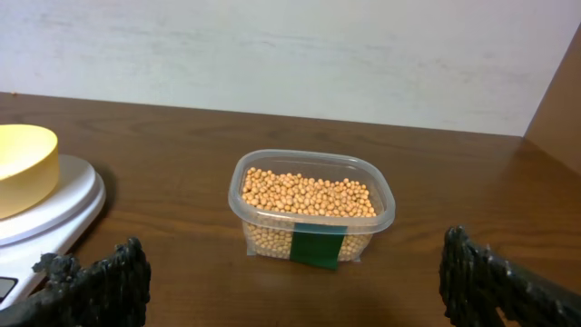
Operator: Which way, and how far, should the hand shift sideways to be centered on the green label at (x=318, y=247) in mm? No need to be exact. Reply in plain English.
Robot: Roughly 28 millimeters to the right for the green label at (x=318, y=247).
Operator: Hey, is the tub at (x=313, y=227) within 400 millimeters of your fingertips right now?
Robot: yep
Operator: How far forward of the tool tip is the green label at (x=318, y=247), along the tool axis in mm? No need to be exact. Reply in plain English.
Robot: The green label at (x=318, y=247) is 148 millimeters ahead.
